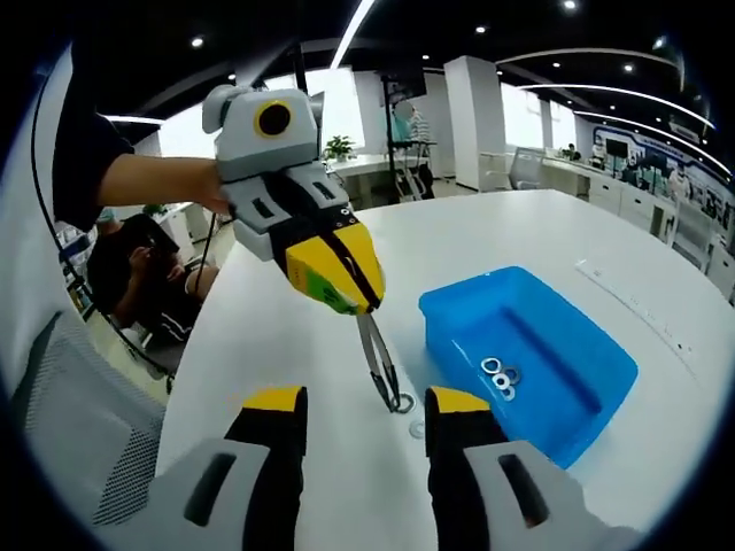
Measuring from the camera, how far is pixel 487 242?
1.238 ft

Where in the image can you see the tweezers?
(377, 358)

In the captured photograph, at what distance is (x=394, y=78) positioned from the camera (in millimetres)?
1315

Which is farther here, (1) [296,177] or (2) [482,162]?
(2) [482,162]

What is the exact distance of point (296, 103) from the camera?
128 millimetres

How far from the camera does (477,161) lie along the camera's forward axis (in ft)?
10.834

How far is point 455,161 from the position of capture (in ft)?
13.490

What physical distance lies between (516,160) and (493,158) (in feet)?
3.924

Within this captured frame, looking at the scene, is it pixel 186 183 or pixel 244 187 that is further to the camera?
pixel 186 183

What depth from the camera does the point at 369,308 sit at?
0.114 m

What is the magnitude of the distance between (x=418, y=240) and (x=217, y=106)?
1.186 feet

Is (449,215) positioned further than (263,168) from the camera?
Yes

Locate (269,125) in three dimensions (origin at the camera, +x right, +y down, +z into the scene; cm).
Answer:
(-6.6, -10.3, 12.7)

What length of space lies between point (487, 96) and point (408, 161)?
2.728 meters

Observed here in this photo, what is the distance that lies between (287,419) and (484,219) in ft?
1.719

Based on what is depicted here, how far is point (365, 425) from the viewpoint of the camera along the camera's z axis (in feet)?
0.506

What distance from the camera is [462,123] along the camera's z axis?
3254 mm

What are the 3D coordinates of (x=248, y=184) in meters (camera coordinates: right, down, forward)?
(-0.083, -0.066, 0.144)
